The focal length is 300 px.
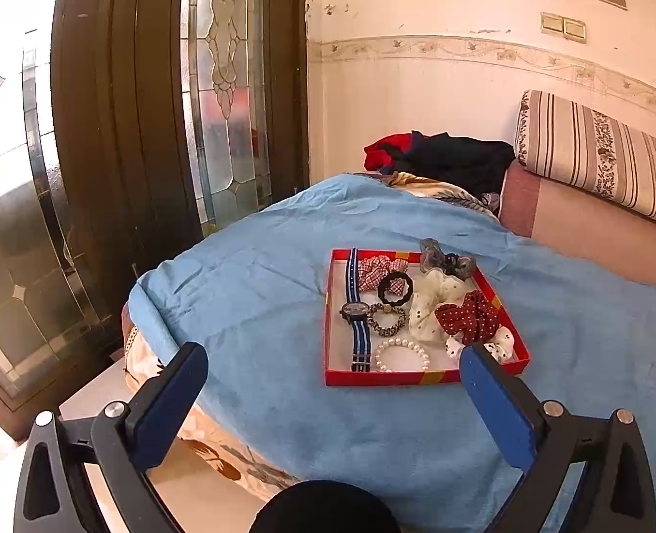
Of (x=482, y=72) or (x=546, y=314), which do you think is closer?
(x=546, y=314)

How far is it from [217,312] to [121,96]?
68.1 centimetres

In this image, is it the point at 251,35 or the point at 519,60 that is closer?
the point at 519,60

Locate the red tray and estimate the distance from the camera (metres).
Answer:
[332,377], 0.314 metres

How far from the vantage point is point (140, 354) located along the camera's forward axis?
0.402m

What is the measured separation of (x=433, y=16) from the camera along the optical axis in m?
0.758

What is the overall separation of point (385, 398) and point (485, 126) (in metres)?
0.978

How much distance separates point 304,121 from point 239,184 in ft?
1.366

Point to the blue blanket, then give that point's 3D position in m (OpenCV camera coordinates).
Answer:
(249,283), at (-0.130, 0.029, 0.484)

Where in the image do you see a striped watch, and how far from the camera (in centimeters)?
[356, 314], 39.4 centimeters

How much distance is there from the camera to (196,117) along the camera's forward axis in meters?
0.808

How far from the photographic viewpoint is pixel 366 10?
0.876 metres

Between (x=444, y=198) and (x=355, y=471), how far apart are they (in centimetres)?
73.8

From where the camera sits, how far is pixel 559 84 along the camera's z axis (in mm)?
618

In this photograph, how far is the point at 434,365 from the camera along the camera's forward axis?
1.099 feet

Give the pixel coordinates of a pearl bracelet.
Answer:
[401, 355]

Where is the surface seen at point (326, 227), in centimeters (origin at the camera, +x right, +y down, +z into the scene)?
(-0.3, -8.8, 67.1)

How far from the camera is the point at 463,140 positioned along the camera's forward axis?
0.863 meters

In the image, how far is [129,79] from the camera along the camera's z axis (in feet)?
1.851

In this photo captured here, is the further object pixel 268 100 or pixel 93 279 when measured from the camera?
pixel 268 100

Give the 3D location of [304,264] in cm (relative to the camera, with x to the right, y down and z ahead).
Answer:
(-4.3, -0.3, 53.5)
